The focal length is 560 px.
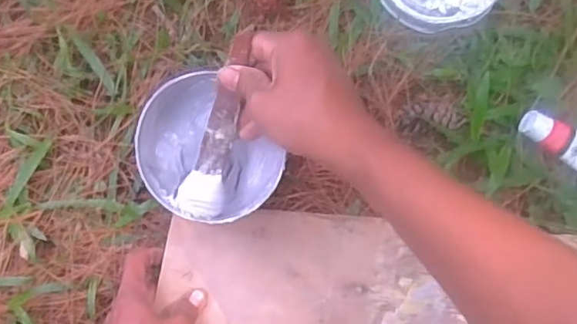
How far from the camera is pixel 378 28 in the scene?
1.852 ft

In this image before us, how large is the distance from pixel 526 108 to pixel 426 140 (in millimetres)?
96

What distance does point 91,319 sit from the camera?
542mm

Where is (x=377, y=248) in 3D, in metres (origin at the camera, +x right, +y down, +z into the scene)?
(0.078, 0.078, 0.536)

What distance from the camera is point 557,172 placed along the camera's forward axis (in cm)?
55.8

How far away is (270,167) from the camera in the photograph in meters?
0.545

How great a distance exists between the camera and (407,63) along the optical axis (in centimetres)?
56.2

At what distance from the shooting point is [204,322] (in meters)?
0.515

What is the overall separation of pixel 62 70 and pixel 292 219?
27.7 centimetres

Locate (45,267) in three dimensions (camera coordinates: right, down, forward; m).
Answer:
(-0.240, 0.103, 0.532)

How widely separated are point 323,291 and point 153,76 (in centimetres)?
25.9

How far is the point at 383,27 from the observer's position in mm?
565

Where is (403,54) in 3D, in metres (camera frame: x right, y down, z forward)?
(0.111, -0.107, 0.565)

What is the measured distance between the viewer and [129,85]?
542 mm

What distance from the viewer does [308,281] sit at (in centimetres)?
52.6

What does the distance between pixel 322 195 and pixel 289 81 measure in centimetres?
19.2

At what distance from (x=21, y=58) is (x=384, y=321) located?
0.429m

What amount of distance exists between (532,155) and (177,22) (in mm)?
364
